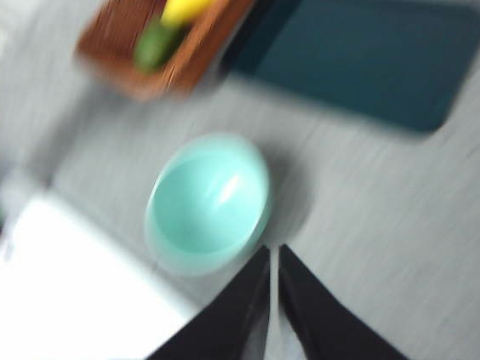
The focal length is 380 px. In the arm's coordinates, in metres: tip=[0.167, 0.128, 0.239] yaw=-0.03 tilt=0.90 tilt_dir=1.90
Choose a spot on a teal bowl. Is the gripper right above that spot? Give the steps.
Teal bowl: pixel (210, 203)
Where the gripper would land: (385, 316)
Error right in the picture ≈ -0.162 m
Error up in the picture ≈ 0.111 m
Picture right, in the arm's axes = (cos(yaw), sin(yaw)) = (cos(-0.03), sin(-0.03)) = (1.000, -0.030)
Picture up, in the arm's axes = (-sin(yaw), cos(yaw)) = (0.030, 1.000)
Move = error right × picture right + error up × picture up = -0.162 × (1.000, -0.030) + 0.111 × (0.030, 1.000) = (-0.159, 0.116) m
Goal = tip + move = (0.167, 0.128) + (-0.159, 0.116) = (0.008, 0.244) m
Distance to move = √((-0.159)² + 0.116²) = 0.197 m
Lined up (within 0.02 m)? 0.197 ≥ 0.02, so no
